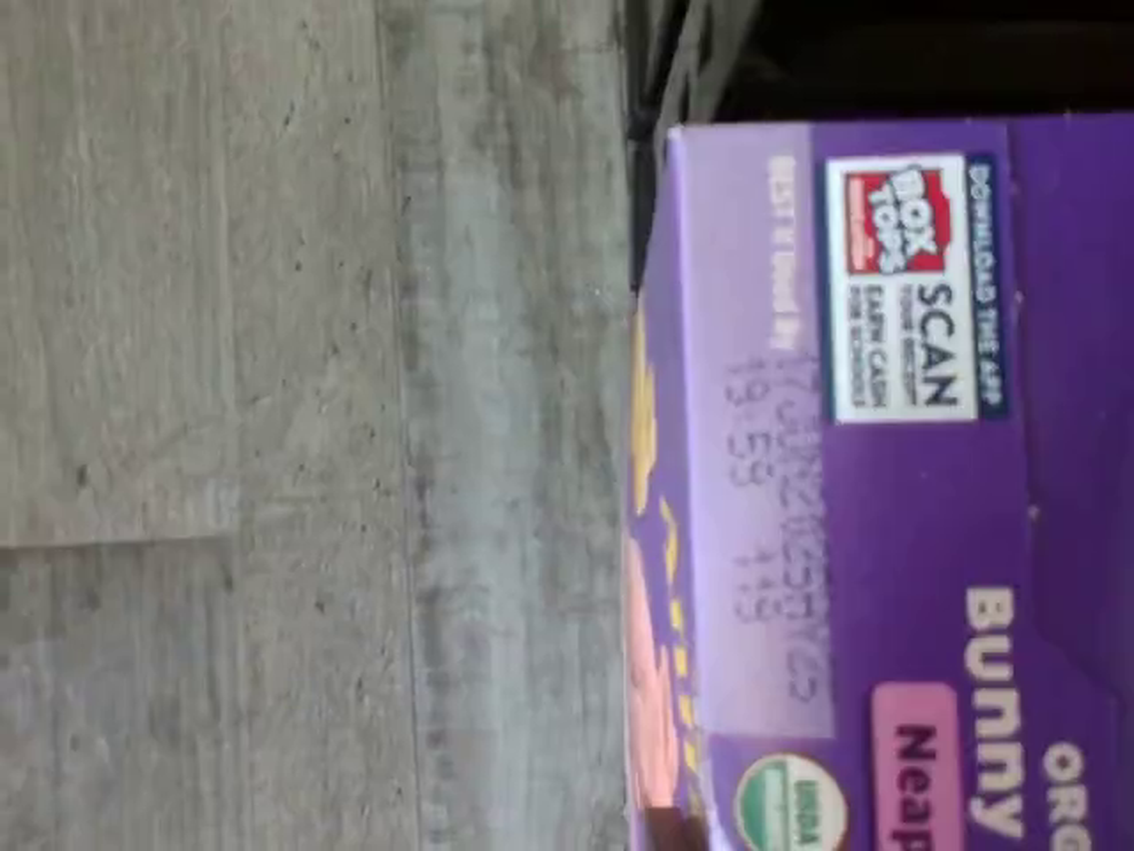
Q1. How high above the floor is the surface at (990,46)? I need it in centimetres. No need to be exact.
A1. 13 centimeters

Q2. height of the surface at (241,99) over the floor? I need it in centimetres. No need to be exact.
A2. 0 centimeters

